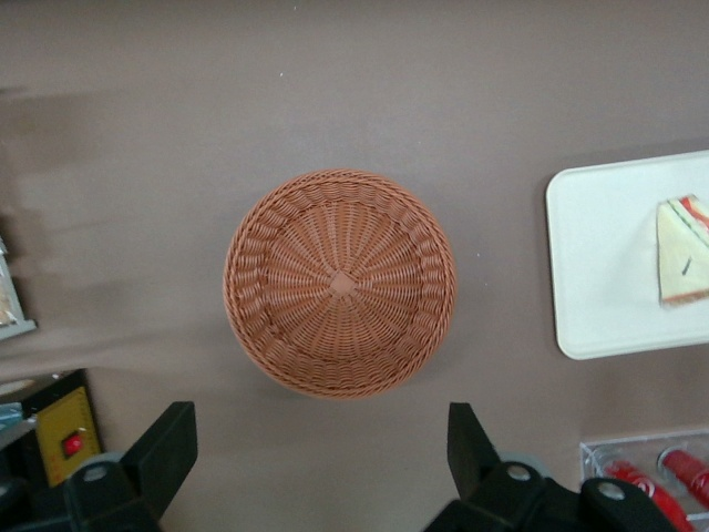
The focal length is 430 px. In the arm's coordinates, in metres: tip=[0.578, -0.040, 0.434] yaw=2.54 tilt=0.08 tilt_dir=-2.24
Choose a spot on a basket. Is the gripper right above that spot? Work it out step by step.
Basket: pixel (339, 283)
Going straight down, the gripper lands at: (345, 283)
Gap right in the image: about -0.008 m
Gap up in the image: about 0.001 m
Image right, in the arm's axes = (cos(yaw), sin(yaw)) = (cos(2.54), sin(2.54)) = (-0.824, 0.566)
Image up, in the arm's axes = (-sin(yaw), cos(yaw)) = (-0.566, -0.824)
Move = gap right * image right + gap up * image up = -0.008 * (-0.824, 0.566) + 0.001 * (-0.566, -0.824) = (0.006, -0.005) m
Target = tip + move = (0.578, -0.040) + (0.006, -0.005) = (0.584, -0.045) m
Length of the move = sqrt(0.006^2 + (-0.005)^2) = 0.008 m
Lined up (within 0.02 m)? 0.008 < 0.02, so yes
